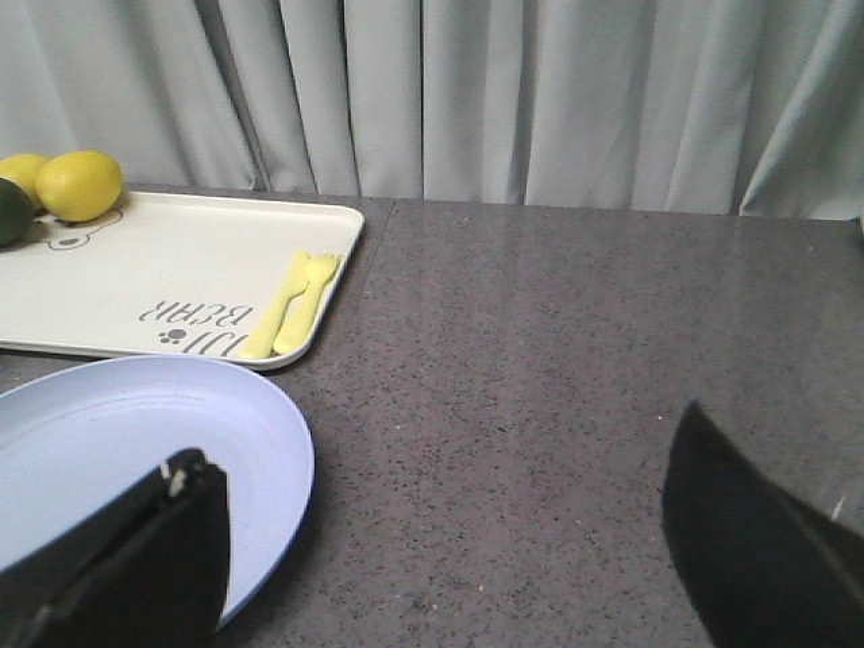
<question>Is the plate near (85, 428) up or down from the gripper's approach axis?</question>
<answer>down</answer>
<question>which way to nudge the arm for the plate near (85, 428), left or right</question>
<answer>left</answer>
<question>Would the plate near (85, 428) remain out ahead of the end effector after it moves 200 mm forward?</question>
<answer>yep</answer>
